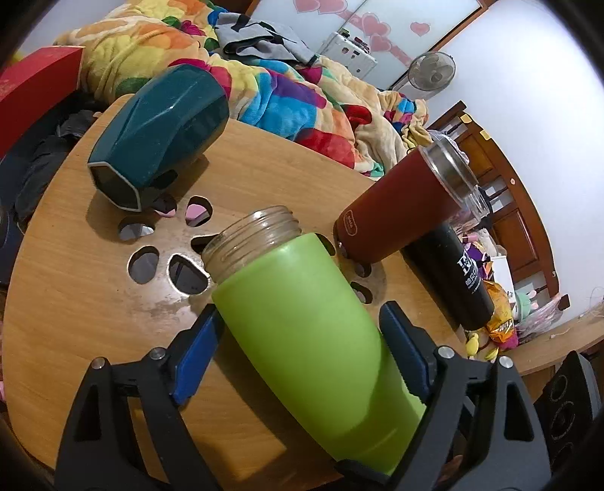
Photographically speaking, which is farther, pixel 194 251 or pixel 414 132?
pixel 414 132

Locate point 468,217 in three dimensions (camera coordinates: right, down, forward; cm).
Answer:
(24.0, -3.9, 27.1)

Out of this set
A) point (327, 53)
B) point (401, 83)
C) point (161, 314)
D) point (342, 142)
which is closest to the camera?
point (161, 314)

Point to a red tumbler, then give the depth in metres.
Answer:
(400, 204), 0.159 metres

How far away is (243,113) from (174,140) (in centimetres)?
30.7

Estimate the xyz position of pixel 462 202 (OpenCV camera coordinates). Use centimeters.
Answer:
(11.9, -3.1, 14.1)

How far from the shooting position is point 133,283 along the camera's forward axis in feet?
0.35

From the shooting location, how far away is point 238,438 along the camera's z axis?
0.311 feet

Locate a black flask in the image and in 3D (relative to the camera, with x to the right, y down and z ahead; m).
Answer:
(453, 280), at (0.193, 0.045, 0.249)

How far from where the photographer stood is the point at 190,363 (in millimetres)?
71

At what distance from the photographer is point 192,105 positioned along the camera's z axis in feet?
0.35

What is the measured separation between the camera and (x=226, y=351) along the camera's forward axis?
120mm

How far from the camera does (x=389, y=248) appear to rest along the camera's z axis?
0.630ft

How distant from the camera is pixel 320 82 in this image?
1.889 ft

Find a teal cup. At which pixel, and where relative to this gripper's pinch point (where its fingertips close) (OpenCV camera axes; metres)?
(159, 132), offset (-0.076, -0.094, -0.035)

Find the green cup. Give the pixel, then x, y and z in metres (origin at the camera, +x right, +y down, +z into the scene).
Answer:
(313, 332), at (0.005, 0.036, 0.090)

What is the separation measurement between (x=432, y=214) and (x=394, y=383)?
0.12m

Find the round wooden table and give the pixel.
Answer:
[76,302]

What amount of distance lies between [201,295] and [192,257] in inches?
0.99

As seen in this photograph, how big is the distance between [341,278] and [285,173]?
0.482 ft

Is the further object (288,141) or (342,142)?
(342,142)

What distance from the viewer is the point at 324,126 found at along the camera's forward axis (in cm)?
43.8
